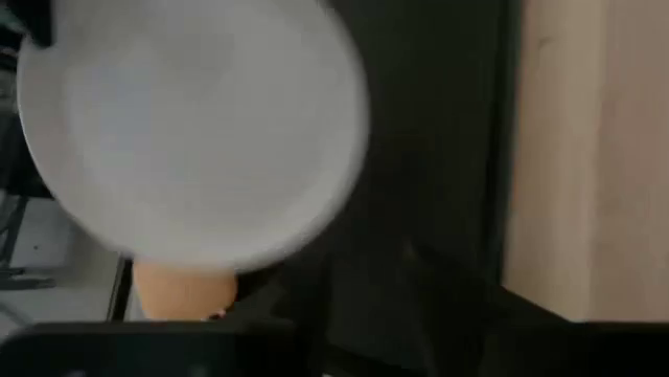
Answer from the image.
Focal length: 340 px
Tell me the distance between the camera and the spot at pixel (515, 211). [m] 0.276 metres
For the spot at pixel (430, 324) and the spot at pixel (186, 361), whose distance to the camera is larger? The spot at pixel (430, 324)
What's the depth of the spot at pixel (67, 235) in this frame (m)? 2.586 metres
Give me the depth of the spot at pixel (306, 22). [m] 0.238 metres
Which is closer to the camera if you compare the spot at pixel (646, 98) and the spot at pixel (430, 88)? The spot at pixel (646, 98)
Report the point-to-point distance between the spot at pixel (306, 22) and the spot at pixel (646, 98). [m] 0.254 metres
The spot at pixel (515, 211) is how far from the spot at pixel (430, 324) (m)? 0.228 metres
